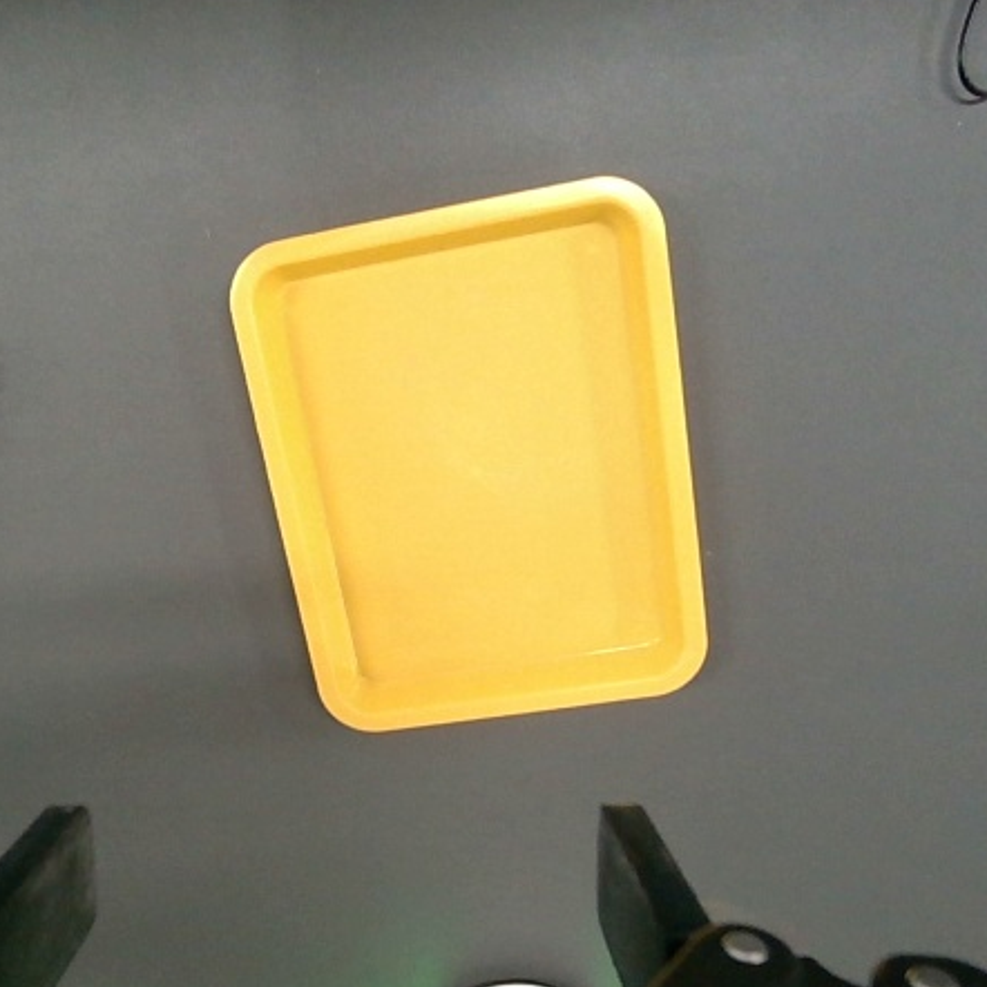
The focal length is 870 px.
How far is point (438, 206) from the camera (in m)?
0.539
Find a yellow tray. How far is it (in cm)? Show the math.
Location: (465, 378)
Edges: (437, 210), (530, 711)
Size in pixels = sqrt((530 - 437)^2 + (711 - 210)^2) = 510 px
Physical size ≈ 33.2 cm
Distance = focal length * physical size / size in pixels = 870 * 33.2 / 510 = 56.6 cm
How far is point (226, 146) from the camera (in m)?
0.540
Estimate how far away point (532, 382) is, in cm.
56.1
